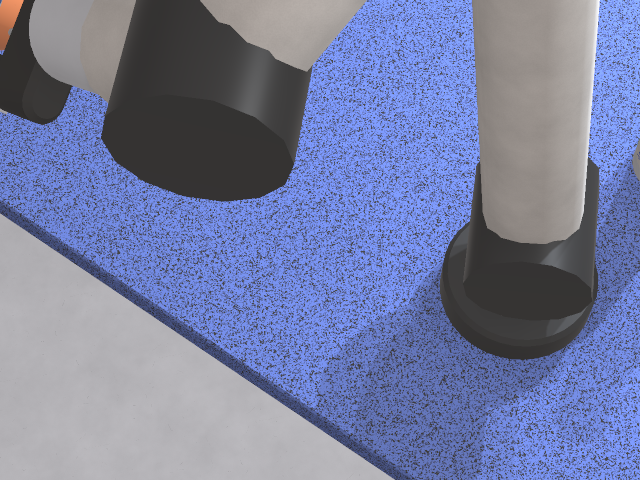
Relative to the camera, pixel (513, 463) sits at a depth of 1079 mm.
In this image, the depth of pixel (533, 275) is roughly 1007 mm.
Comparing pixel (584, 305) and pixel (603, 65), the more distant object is pixel (603, 65).
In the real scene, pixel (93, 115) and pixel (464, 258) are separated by 364 mm, point to point.
